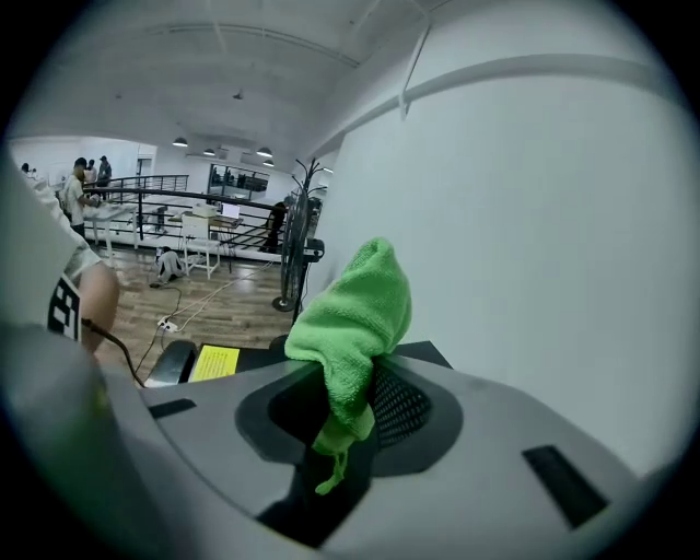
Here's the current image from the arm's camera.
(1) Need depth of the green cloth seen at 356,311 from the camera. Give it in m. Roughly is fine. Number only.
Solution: 0.09
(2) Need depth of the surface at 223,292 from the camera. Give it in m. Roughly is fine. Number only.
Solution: 1.86
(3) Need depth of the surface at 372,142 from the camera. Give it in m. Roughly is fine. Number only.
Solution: 0.96
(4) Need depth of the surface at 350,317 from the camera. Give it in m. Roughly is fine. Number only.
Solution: 0.09
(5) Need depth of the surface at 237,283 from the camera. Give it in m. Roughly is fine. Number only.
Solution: 2.14
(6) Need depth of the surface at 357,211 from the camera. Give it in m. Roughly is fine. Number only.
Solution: 1.05
